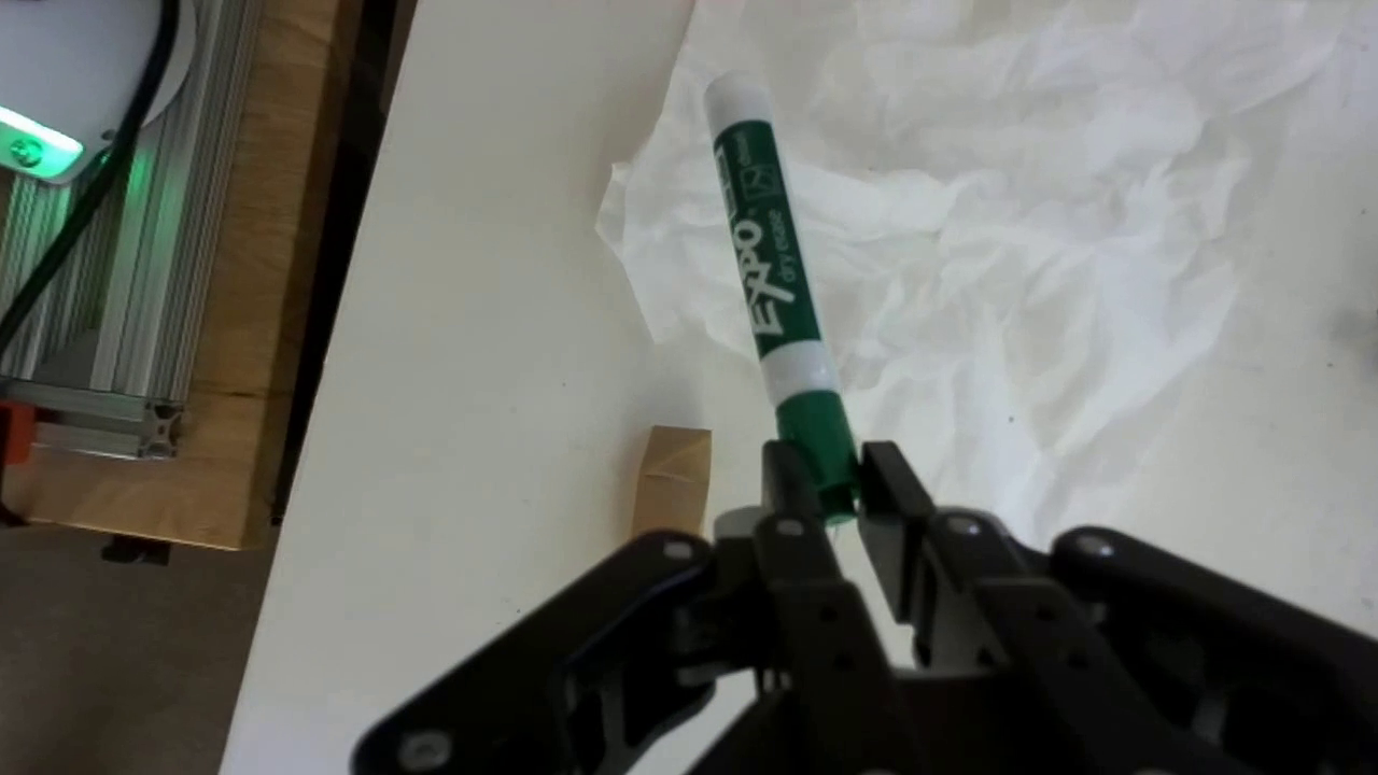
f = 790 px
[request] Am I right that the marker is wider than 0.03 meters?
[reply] Nope
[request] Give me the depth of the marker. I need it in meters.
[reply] 0.19
